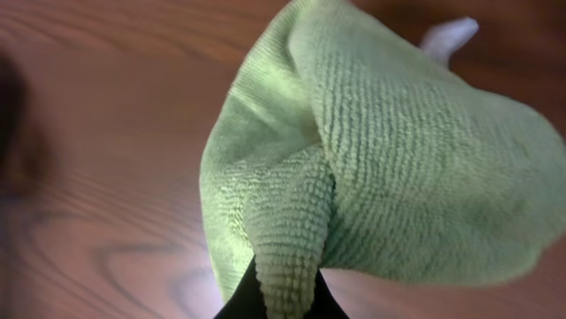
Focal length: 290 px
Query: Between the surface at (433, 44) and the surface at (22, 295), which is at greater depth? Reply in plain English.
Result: Farther: the surface at (22, 295)
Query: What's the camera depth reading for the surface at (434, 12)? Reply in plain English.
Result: That's 21.9 cm.
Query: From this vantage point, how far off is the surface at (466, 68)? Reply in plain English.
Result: About 21.2 cm.
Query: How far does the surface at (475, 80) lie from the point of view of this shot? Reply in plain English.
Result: 21.0 cm.
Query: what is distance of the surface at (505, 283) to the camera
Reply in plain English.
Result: 20.0 cm or so.
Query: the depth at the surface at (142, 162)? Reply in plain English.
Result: About 29.0 cm from the camera.
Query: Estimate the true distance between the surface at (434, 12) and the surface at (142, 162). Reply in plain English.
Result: Around 29.2 cm.
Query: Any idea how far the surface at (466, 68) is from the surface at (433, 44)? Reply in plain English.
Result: My estimate is 3.0 cm.
